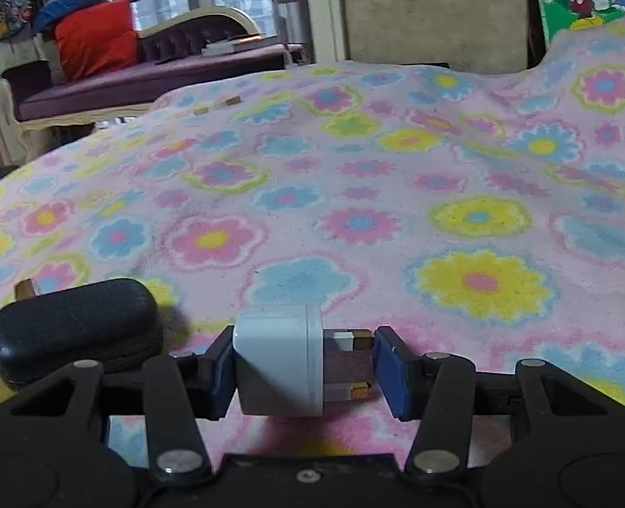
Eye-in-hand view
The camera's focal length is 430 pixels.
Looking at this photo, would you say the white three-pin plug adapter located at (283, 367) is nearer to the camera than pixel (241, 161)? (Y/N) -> Y
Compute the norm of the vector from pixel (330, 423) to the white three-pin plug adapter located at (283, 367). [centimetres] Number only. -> 3.6
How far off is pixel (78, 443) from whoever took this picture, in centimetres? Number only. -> 5.7
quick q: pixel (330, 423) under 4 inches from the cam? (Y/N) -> N
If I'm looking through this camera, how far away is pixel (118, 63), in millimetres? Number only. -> 1823
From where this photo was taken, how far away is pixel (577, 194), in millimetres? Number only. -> 253
